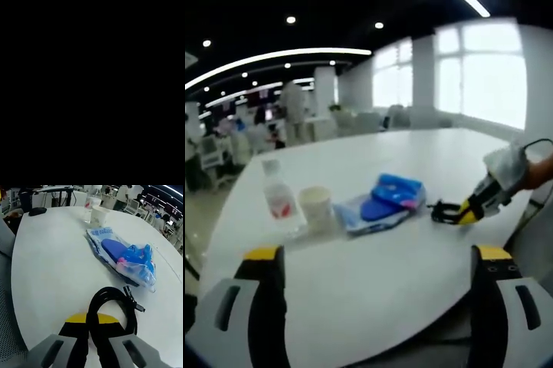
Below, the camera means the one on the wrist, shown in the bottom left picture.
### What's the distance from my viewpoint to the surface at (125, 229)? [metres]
0.388 m

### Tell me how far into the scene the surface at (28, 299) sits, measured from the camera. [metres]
0.127 m

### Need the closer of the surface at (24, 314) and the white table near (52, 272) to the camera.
The surface at (24, 314)

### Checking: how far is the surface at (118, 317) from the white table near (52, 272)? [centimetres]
15.1 cm

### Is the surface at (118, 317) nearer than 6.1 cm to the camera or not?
No

